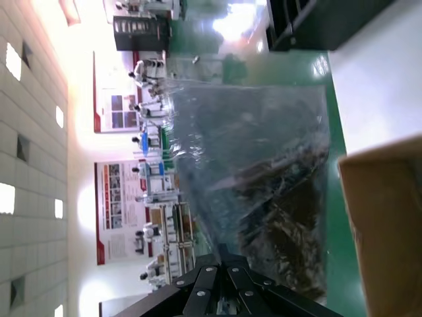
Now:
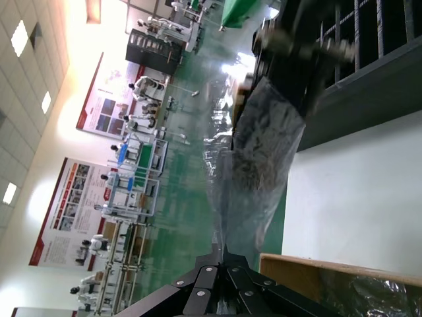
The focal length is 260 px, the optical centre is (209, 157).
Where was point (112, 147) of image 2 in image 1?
[133, 140]
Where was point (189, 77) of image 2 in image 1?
[184, 46]
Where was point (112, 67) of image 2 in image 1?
[107, 62]
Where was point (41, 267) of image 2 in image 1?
[109, 264]
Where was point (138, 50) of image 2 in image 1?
[126, 37]
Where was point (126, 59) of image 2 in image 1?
[118, 49]
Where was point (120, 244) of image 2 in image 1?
[170, 226]
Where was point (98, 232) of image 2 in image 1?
[147, 221]
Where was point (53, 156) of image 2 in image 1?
[83, 165]
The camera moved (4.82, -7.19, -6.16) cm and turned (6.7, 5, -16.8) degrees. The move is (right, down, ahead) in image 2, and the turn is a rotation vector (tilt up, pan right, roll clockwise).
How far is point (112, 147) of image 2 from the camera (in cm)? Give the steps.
Match in image 1: (133, 140)
Lens distortion: small
With the camera's turn undone = (133, 140) rotated by (-6.7, -5, 16.8) degrees = (112, 145)
Shift in y = 145 - 147 = -2 px, too small to triangulate
Depth by eye ~ 711.1 cm
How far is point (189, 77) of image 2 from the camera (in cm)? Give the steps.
Match in image 1: (184, 46)
Lens distortion: small
With the camera's turn undone = (184, 46) rotated by (-6.7, -5, 16.8) degrees = (191, 74)
Shift in y = 74 - 77 = -3 px, too small to triangulate
Depth by eye ~ 636.4 cm
